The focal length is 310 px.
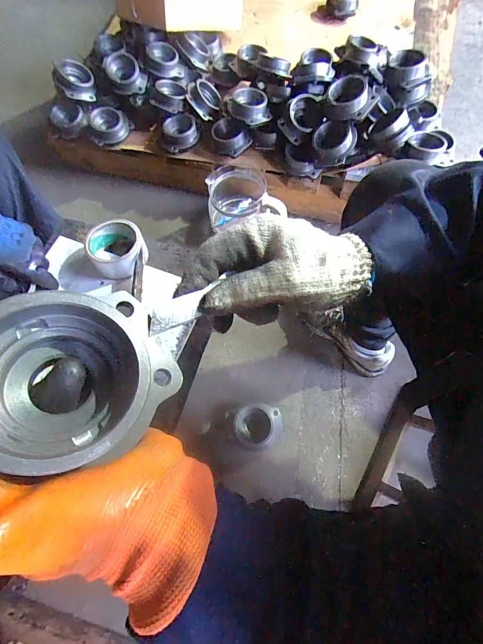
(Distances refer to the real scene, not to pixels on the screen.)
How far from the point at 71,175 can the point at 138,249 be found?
23.89 inches

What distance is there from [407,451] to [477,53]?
5.143ft

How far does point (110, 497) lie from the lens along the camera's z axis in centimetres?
13.6

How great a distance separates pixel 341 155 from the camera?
2.361ft

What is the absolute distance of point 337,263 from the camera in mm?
211

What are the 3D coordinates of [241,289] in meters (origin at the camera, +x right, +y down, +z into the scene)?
(0.000, -0.022, 0.202)

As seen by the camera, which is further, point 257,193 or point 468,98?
point 468,98

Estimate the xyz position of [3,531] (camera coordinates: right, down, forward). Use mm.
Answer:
(-90, 79, 116)

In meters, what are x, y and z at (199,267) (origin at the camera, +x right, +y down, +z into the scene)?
(-0.028, -0.036, 0.206)

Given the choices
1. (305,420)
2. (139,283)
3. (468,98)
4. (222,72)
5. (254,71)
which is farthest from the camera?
(468,98)

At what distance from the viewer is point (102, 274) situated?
0.521m

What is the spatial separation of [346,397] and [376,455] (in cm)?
13.5

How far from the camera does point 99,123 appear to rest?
0.814m

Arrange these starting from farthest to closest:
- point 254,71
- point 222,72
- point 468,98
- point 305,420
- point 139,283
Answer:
point 468,98, point 222,72, point 254,71, point 305,420, point 139,283

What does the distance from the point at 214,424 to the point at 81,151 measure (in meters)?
0.847

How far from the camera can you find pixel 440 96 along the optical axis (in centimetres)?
92.3

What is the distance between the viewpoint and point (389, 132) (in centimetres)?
68.5

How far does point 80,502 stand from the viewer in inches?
5.15

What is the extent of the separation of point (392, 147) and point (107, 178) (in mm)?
777

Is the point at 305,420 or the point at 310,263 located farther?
the point at 305,420

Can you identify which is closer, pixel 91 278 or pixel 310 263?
pixel 310 263

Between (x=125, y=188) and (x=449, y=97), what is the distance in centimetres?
117.7

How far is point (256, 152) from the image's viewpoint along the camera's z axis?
31.81 inches
